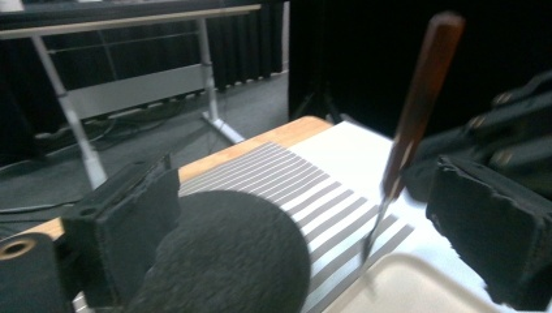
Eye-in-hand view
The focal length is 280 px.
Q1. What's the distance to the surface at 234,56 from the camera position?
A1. The distance from the camera to the surface at 234,56 is 229 cm.

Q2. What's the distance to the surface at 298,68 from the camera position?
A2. The distance from the camera to the surface at 298,68 is 148 cm.

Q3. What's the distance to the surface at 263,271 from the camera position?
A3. The distance from the camera to the surface at 263,271 is 29 cm.

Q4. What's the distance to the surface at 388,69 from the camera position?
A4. The distance from the camera to the surface at 388,69 is 111 cm.

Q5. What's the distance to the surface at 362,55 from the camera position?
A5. The distance from the camera to the surface at 362,55 is 121 cm.

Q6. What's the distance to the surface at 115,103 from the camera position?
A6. The distance from the camera to the surface at 115,103 is 151 cm.

